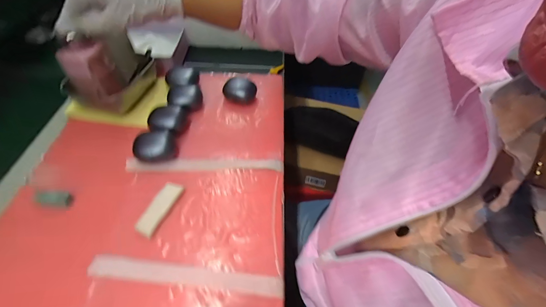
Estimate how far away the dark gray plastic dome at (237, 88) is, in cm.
45.7
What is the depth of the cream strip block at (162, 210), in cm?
32.3
